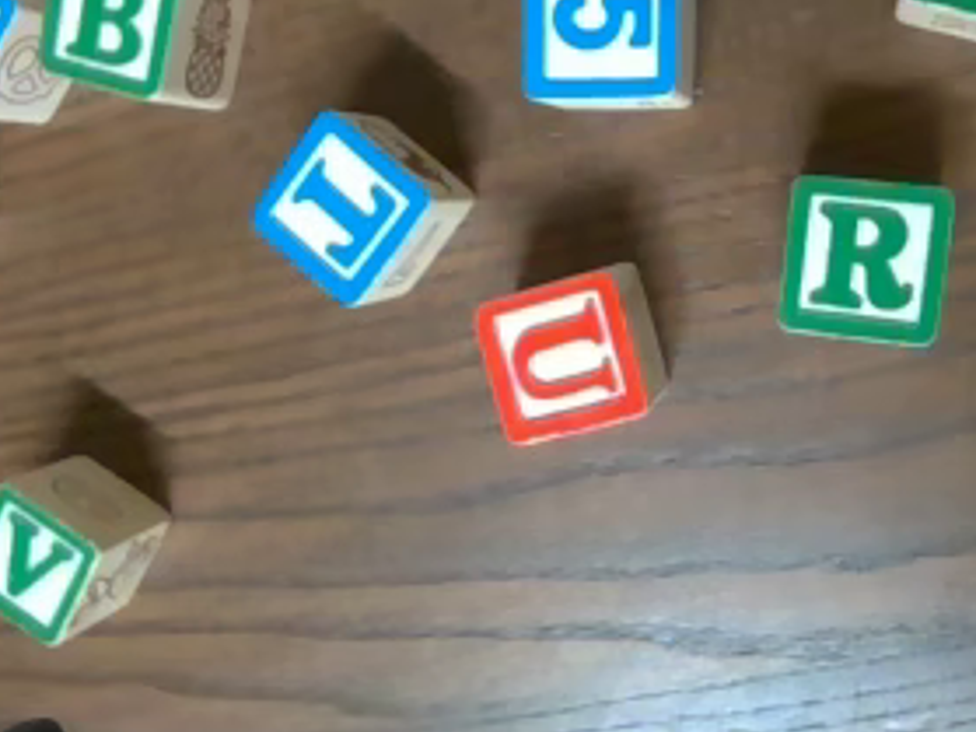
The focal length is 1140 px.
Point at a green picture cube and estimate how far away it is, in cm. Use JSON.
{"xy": [872, 229], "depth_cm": 21.3}
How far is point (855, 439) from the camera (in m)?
0.25
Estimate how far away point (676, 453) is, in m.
0.26
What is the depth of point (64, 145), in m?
0.28
